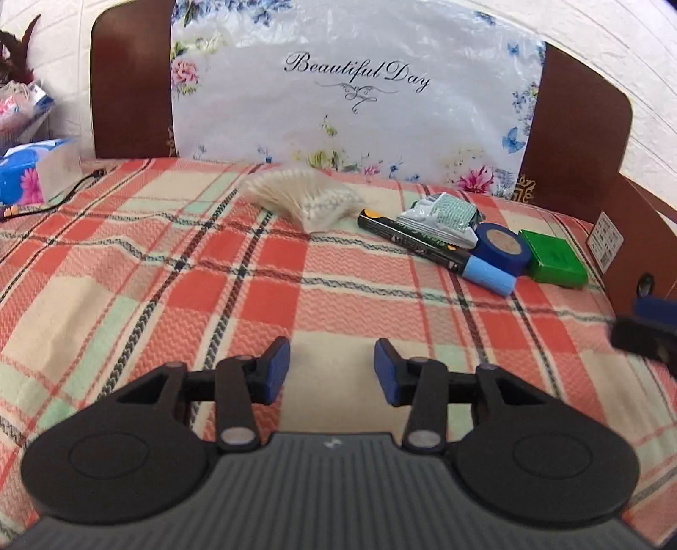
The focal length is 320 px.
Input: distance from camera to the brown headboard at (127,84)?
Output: Maybe 313 millimeters.
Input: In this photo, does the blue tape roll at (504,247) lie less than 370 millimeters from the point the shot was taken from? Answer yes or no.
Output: Yes.
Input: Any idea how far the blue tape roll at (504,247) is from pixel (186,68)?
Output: Estimated: 402 millimeters.
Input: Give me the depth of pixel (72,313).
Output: The camera is 148 millimeters from pixel (72,313).
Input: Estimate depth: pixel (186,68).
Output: Depth: 301 millimeters.
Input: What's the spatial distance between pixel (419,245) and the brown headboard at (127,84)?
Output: 432 millimeters
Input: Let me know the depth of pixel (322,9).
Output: It's about 261 millimeters away.
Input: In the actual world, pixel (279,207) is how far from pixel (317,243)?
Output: Estimated: 45 millimeters.
